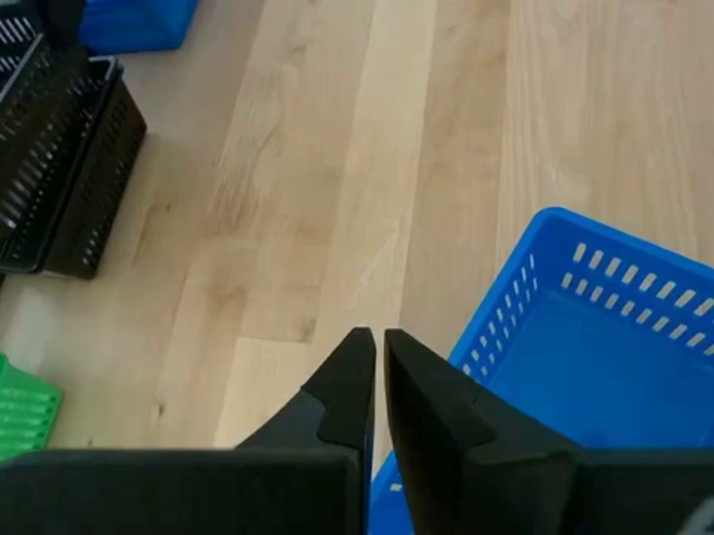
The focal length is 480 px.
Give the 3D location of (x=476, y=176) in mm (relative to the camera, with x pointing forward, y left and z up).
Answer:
(282, -69, 53)

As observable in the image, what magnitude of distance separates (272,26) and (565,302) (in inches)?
11.72

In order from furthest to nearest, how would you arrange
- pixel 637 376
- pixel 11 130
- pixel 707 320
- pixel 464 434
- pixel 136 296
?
pixel 136 296 > pixel 11 130 > pixel 637 376 > pixel 707 320 > pixel 464 434

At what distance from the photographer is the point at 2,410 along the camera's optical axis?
0.25 m

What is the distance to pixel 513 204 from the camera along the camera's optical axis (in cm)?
27.0

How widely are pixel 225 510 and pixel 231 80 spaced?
375mm

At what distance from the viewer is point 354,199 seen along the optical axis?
0.30 metres

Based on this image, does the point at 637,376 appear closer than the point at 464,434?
No

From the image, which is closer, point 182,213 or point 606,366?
point 606,366

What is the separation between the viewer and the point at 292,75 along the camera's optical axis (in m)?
0.35

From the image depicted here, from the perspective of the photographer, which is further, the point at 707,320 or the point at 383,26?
the point at 383,26

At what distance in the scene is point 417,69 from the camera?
32.2cm

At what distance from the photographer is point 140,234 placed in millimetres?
330

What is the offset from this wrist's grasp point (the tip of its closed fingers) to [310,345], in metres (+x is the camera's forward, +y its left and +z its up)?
(0.158, 0.031, -0.023)

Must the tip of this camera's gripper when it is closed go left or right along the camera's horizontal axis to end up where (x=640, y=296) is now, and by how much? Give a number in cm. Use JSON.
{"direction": "right", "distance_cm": 11.6}

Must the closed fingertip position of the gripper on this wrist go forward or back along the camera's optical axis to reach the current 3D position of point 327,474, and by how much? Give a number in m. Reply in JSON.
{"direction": "back", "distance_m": 0.074}

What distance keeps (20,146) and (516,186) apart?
28.3cm

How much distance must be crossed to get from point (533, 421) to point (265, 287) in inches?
9.30

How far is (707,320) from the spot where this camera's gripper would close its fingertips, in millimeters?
161

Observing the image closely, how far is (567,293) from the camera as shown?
0.24 meters

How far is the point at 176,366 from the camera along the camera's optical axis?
0.28 metres

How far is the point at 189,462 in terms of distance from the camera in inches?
1.37

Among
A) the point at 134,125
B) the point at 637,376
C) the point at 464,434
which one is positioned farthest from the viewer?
the point at 134,125

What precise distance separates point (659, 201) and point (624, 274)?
72 mm

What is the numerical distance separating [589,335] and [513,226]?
6.8cm

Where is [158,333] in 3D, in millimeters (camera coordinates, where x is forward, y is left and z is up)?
(295, 125, -41)

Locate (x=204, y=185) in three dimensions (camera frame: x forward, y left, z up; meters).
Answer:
(0.332, 0.107, 0.058)
